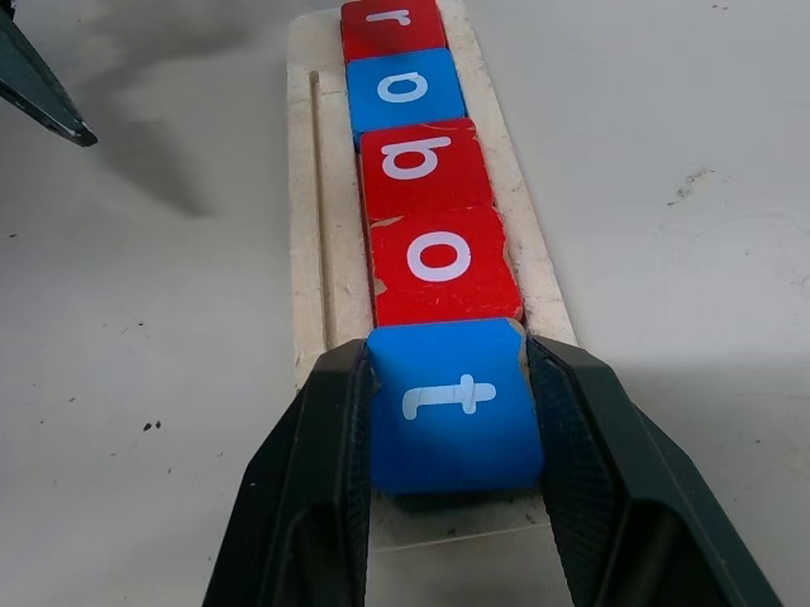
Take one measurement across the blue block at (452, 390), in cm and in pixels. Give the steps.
Real span ≈ 3.0 cm
Endpoints: (449, 322), (458, 490)
Apparent span = √((458 - 449)² + (490 - 322)²) = 168 px
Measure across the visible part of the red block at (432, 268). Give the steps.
Real span ≈ 2.9 cm
Endpoints: (374, 273), (507, 262)
Apparent span = √((507 - 374)² + (273 - 262)²) = 133 px
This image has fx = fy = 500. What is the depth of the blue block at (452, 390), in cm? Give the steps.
Depth = focal length · real span / apparent span = 500 · 3.0 / 168 = 8.9 cm
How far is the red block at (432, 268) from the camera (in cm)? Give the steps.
Depth = focal length · real span / apparent span = 500 · 2.9 / 133 = 10.9 cm
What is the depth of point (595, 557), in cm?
6.5
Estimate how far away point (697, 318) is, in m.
0.111
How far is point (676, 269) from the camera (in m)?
0.117
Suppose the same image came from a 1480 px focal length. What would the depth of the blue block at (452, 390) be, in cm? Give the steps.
Depth = focal length · real span / apparent span = 1480 · 3.0 / 168 = 26.4 cm
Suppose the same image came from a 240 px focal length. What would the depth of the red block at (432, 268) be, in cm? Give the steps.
Depth = focal length · real span / apparent span = 240 · 2.9 / 133 = 5.2 cm
